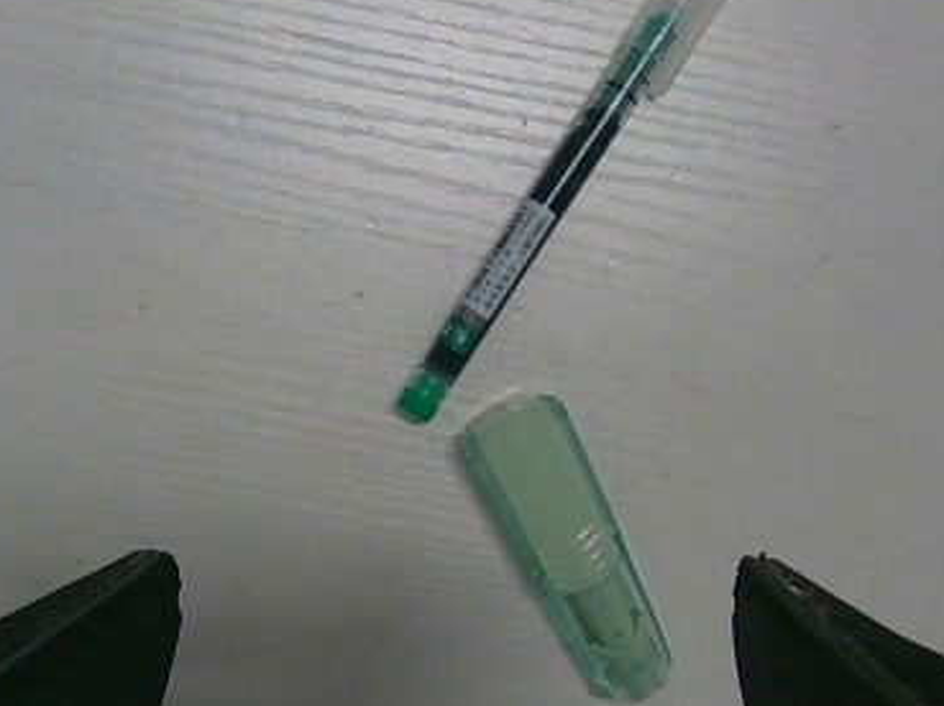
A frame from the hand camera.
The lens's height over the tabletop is 25 cm.
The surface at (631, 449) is 0 cm above the tabletop.
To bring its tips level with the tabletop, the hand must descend 10 cm.
